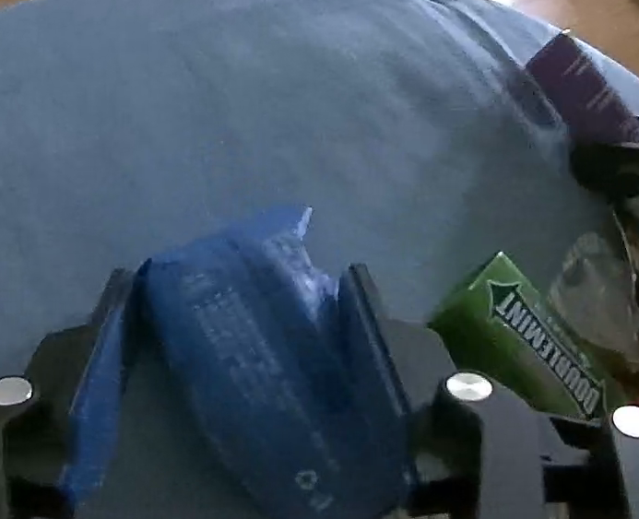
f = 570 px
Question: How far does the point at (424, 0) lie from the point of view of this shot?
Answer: 211 mm

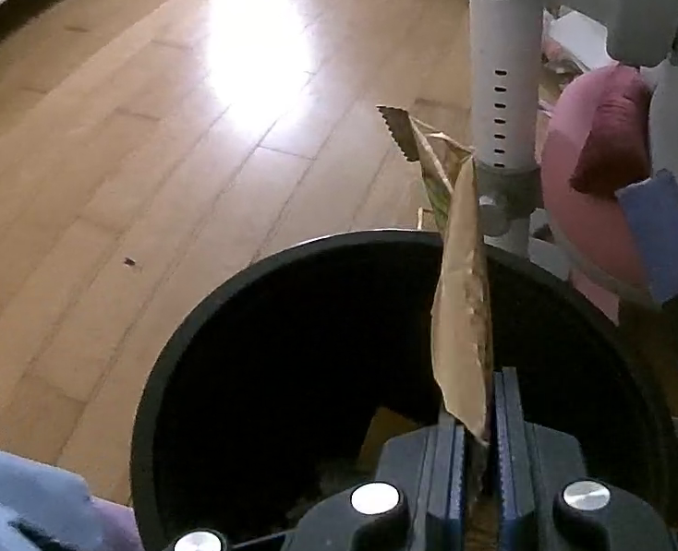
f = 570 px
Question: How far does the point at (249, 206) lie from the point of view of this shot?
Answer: 1023 mm

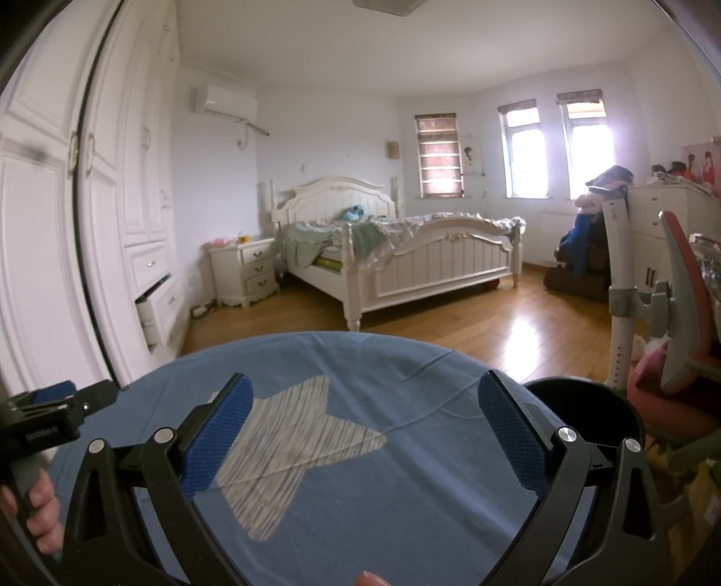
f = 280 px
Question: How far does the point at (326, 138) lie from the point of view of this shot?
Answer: 3352 mm

